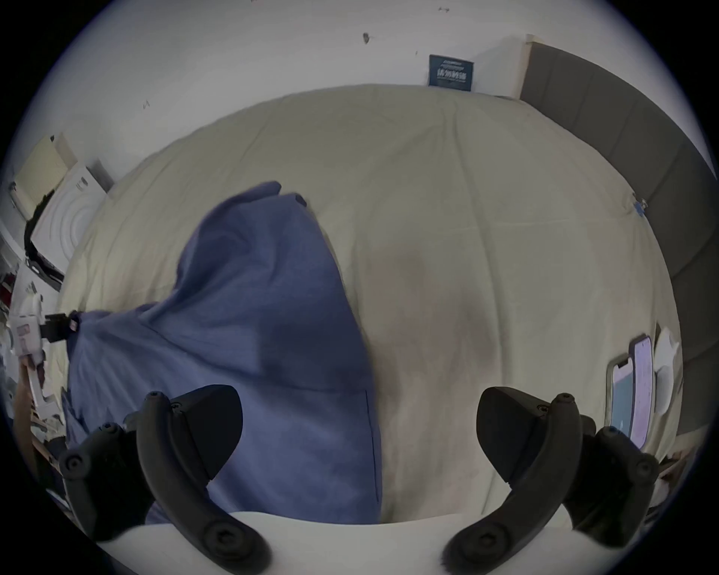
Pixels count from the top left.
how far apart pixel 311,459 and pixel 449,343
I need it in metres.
I get 0.116 metres.
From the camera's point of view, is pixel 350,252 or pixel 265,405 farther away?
Farther: pixel 350,252
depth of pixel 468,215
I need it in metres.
The depth is 0.169 metres.
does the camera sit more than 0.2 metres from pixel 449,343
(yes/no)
No
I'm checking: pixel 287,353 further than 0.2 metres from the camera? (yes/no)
No
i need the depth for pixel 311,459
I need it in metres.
0.101 metres from the camera.
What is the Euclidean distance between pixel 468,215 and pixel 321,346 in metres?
Roughly 0.165 metres.
